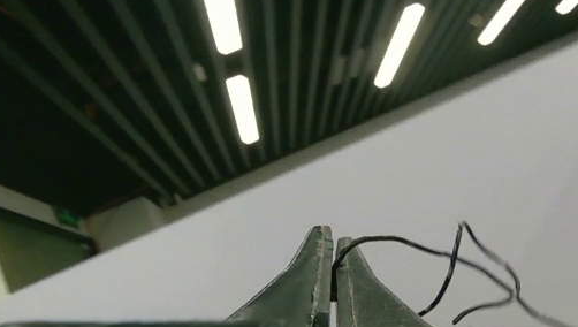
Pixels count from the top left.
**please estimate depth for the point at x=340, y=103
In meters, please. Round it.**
about 4.3 m

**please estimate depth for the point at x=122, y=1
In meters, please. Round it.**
about 2.6 m

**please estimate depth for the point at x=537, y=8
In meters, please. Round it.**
about 3.7 m

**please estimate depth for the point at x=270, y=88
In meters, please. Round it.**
about 3.7 m

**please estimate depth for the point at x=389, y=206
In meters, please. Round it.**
about 0.8 m

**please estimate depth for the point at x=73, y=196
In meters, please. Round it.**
about 4.1 m

